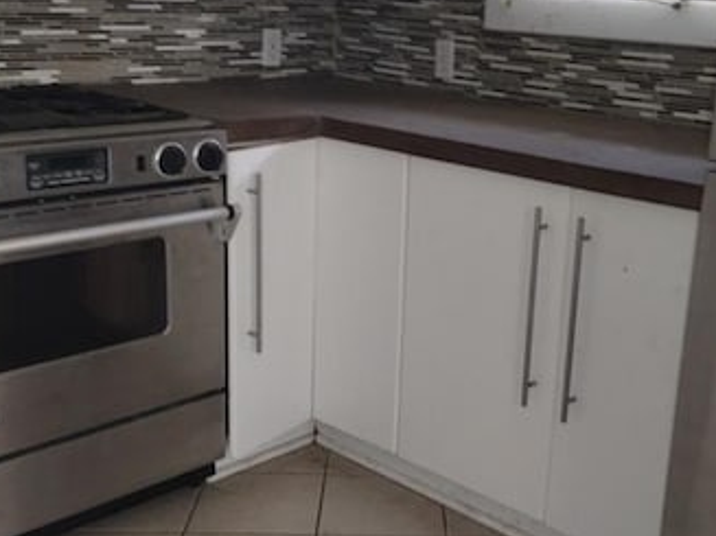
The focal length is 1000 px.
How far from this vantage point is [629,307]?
1.78 m

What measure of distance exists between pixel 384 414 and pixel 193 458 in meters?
0.44

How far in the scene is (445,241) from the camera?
208 centimetres

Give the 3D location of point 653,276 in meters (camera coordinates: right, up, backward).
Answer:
(0.52, -0.02, -1.73)

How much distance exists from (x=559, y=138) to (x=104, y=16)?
1234mm

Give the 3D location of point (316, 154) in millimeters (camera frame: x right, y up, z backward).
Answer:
(-94, 261, -2295)

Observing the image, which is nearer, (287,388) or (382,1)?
(287,388)

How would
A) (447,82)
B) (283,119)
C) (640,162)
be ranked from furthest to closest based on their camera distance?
(447,82), (283,119), (640,162)

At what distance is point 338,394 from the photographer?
2432mm

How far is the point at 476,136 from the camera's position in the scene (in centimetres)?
203

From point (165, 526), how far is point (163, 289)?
1.72 feet

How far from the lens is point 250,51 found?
2.91 meters

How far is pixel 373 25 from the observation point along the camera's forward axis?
9.65 ft

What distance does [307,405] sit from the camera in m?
2.48

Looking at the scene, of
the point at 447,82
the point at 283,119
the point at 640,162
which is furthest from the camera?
the point at 447,82

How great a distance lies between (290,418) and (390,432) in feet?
0.90

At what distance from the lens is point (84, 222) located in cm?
194

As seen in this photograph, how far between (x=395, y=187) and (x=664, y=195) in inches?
25.9

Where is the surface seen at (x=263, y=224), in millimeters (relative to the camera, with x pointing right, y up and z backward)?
(-209, 98, -2248)

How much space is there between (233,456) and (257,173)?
67cm

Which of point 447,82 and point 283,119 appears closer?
point 283,119

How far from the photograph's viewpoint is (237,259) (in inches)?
87.6

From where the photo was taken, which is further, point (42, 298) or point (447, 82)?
point (447, 82)
